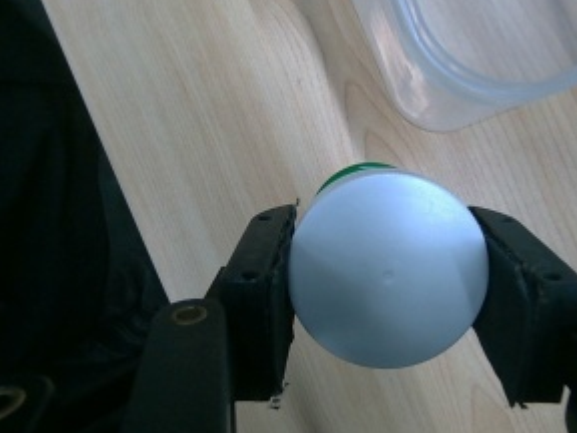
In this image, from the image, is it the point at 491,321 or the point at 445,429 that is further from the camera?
the point at 445,429

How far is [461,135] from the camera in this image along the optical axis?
0.219 metres

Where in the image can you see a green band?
(357, 169)

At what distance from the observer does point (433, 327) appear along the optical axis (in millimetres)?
83

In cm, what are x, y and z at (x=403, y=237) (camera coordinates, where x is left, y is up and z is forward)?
(-2.2, -0.4, 8.2)

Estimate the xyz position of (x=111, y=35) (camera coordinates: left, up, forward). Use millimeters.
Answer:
(93, 97, 243)

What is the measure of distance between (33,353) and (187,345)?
0.321 metres

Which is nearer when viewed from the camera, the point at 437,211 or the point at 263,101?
the point at 437,211

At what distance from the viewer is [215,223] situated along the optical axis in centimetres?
23.9

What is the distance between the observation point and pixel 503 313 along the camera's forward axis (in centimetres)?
7.6

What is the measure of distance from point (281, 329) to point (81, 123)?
0.289 metres

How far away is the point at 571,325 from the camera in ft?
0.217

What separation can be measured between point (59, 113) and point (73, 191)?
0.175 ft

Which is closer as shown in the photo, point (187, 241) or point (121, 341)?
point (187, 241)

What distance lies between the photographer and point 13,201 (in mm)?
296

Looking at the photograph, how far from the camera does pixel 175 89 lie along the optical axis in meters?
0.239

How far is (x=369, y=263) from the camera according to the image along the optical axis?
0.083 metres

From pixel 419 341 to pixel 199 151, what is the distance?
0.181 metres
